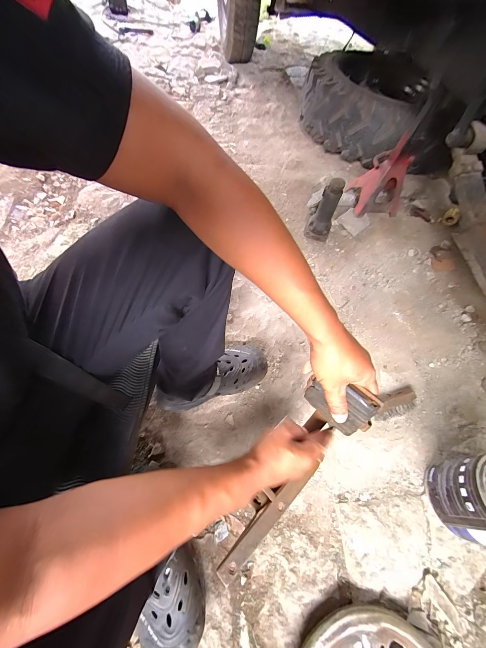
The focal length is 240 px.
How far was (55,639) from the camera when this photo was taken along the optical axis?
0.23 metres

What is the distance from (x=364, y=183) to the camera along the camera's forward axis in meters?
0.89

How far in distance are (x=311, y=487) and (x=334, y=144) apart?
1270mm

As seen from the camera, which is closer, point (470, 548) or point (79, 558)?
point (79, 558)

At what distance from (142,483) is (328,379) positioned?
0.24 metres

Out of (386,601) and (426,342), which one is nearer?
(386,601)

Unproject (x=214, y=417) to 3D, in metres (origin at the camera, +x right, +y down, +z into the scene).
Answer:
(-0.070, 0.230, 0.601)

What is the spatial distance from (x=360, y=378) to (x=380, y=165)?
2.850ft

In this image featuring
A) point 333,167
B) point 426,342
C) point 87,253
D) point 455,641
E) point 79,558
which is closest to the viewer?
point 79,558

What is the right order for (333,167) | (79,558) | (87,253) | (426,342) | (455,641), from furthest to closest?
1. (333,167)
2. (426,342)
3. (455,641)
4. (87,253)
5. (79,558)

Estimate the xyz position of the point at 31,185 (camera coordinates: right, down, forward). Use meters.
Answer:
(-0.779, -0.511, 0.899)

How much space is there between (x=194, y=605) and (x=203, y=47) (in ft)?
7.96

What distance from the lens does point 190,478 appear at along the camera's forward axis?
0.28 m

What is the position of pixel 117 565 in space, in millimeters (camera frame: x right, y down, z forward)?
(-104, 198, 202)

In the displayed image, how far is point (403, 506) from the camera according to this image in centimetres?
53.4

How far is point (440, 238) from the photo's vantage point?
0.91 meters

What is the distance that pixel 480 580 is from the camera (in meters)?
0.51

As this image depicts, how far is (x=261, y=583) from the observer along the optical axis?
1.560 feet

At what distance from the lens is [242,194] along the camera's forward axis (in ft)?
0.71

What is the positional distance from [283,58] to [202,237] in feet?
6.94

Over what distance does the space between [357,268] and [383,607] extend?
0.83 m

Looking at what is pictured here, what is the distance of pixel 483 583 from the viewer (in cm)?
50.5

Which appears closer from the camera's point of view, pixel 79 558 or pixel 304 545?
pixel 79 558
